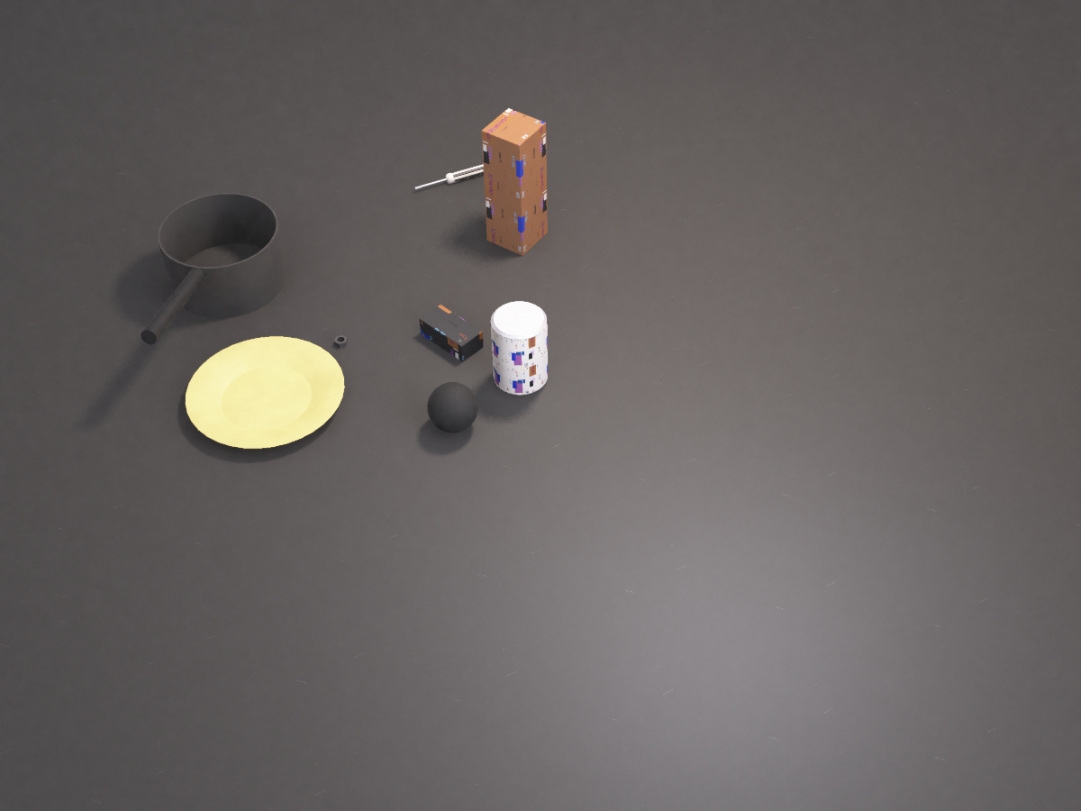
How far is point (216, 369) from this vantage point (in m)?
2.050

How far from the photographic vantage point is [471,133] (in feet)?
8.029

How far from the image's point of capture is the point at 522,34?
2654 millimetres

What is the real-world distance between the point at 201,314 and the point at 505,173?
1.569ft

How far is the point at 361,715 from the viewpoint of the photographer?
1677 mm

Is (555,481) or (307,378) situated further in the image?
(307,378)

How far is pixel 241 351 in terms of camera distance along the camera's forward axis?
207.2 centimetres

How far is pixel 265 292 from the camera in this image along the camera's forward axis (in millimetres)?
2146

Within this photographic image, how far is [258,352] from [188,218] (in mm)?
264

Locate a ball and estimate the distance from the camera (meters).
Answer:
(452, 407), 1.931 meters

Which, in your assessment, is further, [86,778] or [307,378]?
[307,378]

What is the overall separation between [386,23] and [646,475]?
1161mm

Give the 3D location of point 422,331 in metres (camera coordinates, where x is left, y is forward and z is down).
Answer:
(0.166, 2.104, -0.104)

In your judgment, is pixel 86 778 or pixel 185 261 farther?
pixel 185 261

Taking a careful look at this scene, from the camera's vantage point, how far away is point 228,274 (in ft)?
6.845

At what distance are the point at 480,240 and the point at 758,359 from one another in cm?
47.1

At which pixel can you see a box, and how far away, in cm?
(451, 332), 206.9 cm

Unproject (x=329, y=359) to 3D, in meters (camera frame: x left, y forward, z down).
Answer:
(0.289, 2.055, -0.062)

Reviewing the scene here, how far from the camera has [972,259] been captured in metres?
2.207
